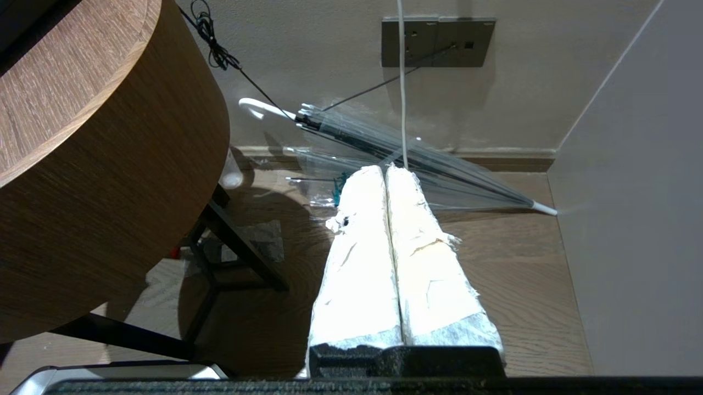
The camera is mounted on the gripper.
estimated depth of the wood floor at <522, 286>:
0.74 m
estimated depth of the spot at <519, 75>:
0.61 m
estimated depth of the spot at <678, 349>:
0.46 m
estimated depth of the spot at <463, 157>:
0.84 m
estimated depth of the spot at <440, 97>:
0.68 m
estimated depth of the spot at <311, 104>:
0.72 m
